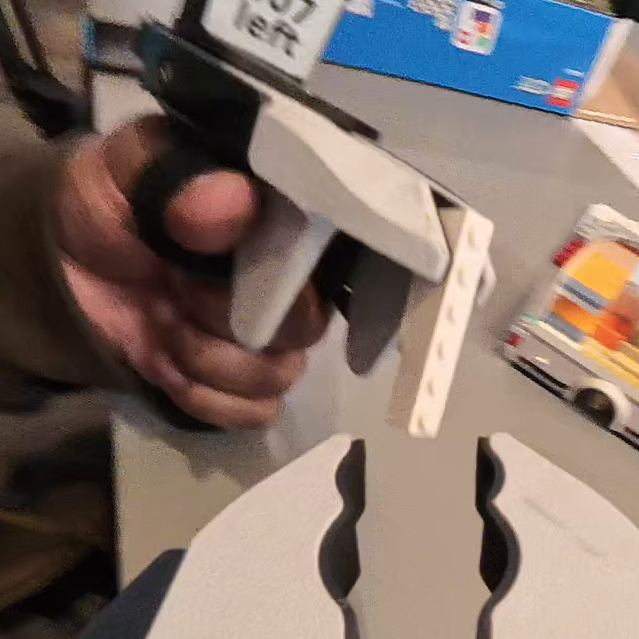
the blue box at (472, 29) z distance from camera: 524 millimeters
the white plate at (447, 329) depth value: 134 millimeters
less depth (pixel (375, 42) vs pixel (72, 621)): pixel (72, 621)
3D distance between the white plate at (447, 329) and the blue box at (472, 29): 454 millimeters
farther object (pixel (344, 37) | pixel (185, 91)): pixel (344, 37)
distance from camera to pixel (476, 154): 485 millimeters
depth at pixel (494, 84): 549 millimeters
